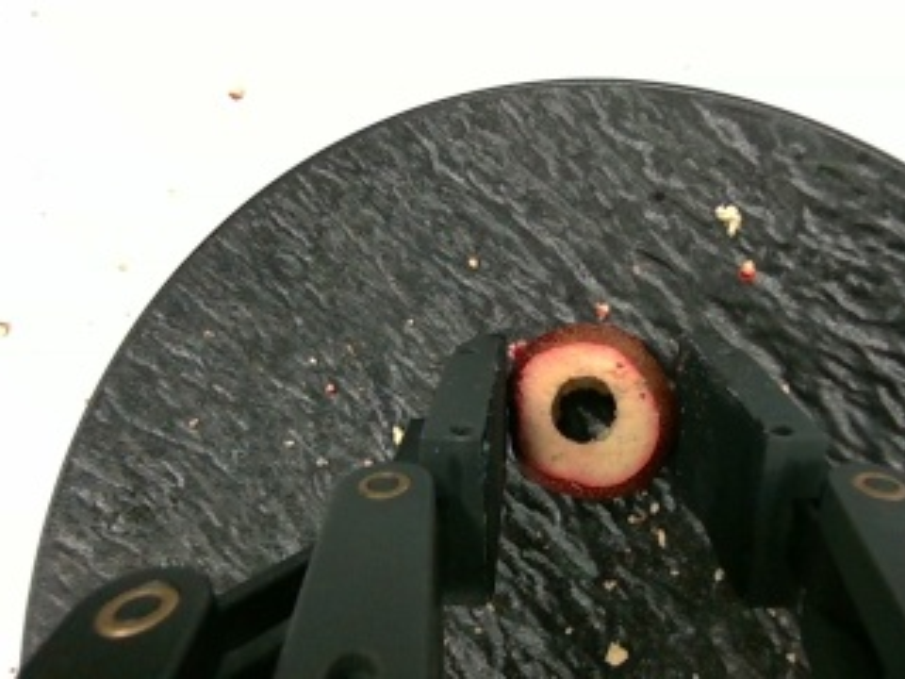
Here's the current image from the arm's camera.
width check, the cored red fruit vs 10 millimeters: is it wider
Yes or no?

Yes.

For the log: distance between the cored red fruit seen at column 567, row 414 and the black plate seen at column 558, row 179 in mm? Roughly is fine. Digits only.

50

Distance of the cored red fruit from the lens in mm? Roughly is fine. Digits only.

93

